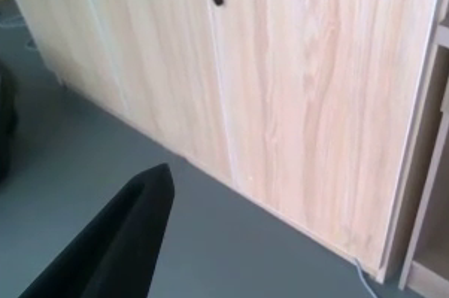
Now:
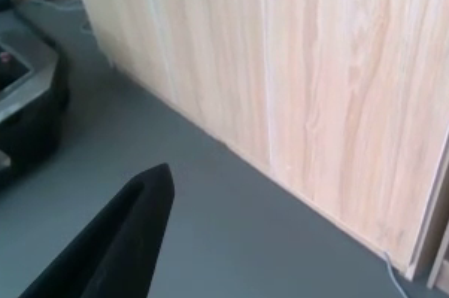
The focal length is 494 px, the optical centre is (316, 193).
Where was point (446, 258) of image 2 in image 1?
[415, 259]
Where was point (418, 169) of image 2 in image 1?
[380, 174]
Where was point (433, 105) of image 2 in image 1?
[390, 109]
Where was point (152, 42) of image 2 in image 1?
[101, 58]
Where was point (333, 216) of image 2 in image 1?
[300, 225]
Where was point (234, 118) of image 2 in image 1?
[192, 131]
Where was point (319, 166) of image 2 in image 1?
[282, 175]
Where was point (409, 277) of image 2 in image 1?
[380, 281]
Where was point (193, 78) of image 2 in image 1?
[145, 93]
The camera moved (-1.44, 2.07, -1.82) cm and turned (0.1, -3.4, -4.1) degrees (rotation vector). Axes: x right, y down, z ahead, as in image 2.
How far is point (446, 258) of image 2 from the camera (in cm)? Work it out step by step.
In image 1: (415, 259)
Lens distortion: small
Without the rotation = (415, 259) rotated by (-0.1, 3.4, 4.1) degrees = (441, 269)
Parallax in y = 269 - 258 = 11 px
Pixels from centre = 269 - 193 = 76 px
Depth = (focal length × move down - pixels from centre × move ahead) / parallax = (494 × 2.07 - 76 × (-1.82)) / 11 = (1022.58 - (-138.32)) / 11 = 1160.9 / 11 = 105.5 cm
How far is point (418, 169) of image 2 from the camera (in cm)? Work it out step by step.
In image 1: (380, 174)
Lens distortion: small
Without the rotation = (380, 174) rotated by (-0.1, 3.4, 4.1) degrees = (411, 180)
Parallax in y = 180 - 169 = 11 px
Pixels from centre = 180 - 193 = -13 px
Depth = (focal length × move down - pixels from centre × move ahead) / parallax = (494 × 2.07 - (-13) × (-1.82)) / 11 = (1022.58 - 23.66) / 11 = 998.92 / 11 = 90.8 cm
